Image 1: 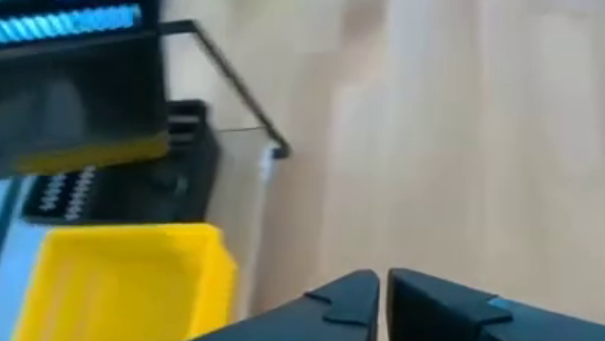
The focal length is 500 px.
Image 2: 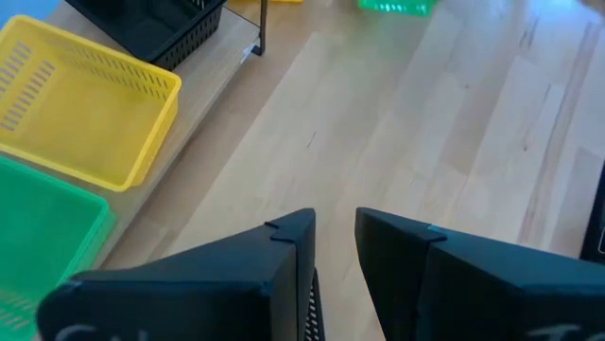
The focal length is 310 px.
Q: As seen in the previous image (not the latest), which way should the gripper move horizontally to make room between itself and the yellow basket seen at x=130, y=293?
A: Right
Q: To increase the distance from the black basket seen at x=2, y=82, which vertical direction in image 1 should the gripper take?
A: Down
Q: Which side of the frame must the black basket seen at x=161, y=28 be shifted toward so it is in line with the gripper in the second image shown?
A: Right
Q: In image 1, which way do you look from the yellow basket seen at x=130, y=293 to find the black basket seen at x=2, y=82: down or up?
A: Up
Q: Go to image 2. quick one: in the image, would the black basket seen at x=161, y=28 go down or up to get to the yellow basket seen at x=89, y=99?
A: Down
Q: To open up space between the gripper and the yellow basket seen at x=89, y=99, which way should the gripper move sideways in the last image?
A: Right
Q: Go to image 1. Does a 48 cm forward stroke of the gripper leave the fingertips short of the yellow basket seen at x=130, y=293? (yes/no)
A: No
